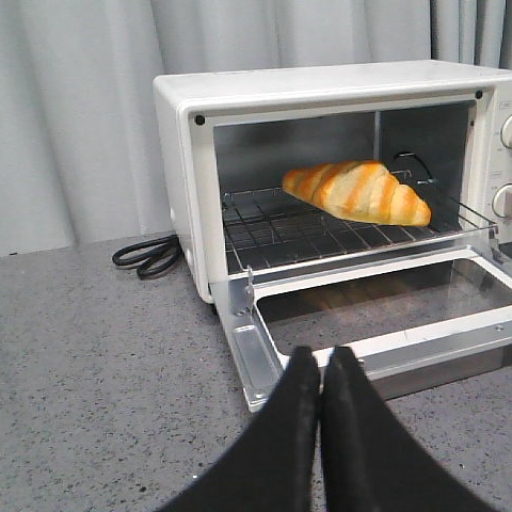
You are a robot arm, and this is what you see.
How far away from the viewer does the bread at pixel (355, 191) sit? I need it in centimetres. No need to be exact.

Roughly 48 cm.

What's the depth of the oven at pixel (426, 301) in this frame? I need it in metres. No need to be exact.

Maybe 0.52 m.

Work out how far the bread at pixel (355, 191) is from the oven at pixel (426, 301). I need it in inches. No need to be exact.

Estimated: 5 in.

